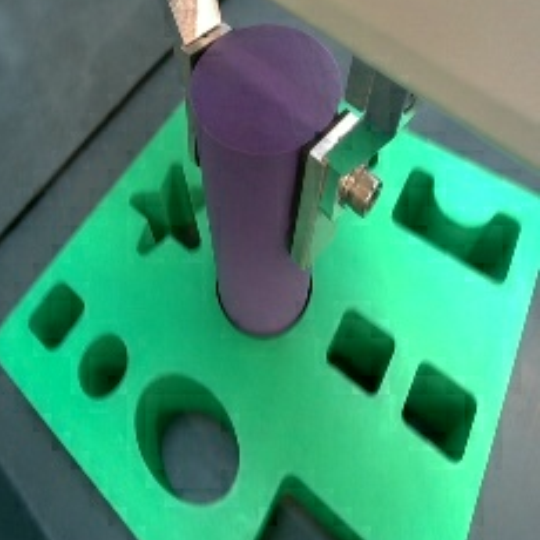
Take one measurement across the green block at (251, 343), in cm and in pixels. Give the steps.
Actual span ≈ 26.2 cm
Edge pixels: (7, 321), (510, 368)
Apparent span = √((510 - 7)² + (368 - 321)²) = 505 px
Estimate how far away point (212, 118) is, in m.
0.11
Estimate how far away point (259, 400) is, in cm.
17.7
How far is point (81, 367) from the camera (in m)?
0.20
